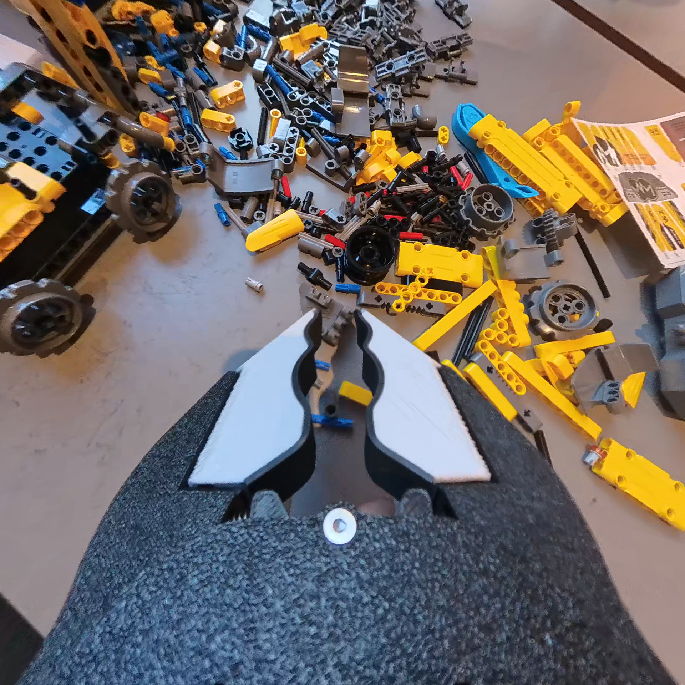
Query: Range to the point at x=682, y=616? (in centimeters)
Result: 15.9
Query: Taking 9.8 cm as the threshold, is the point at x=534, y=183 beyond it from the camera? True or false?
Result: true
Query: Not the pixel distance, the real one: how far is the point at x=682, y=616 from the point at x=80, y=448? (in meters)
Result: 0.337
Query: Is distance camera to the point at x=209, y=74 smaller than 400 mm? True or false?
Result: true
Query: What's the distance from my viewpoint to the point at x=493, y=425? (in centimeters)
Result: 7.7
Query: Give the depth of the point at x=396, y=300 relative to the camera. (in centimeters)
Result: 17.2
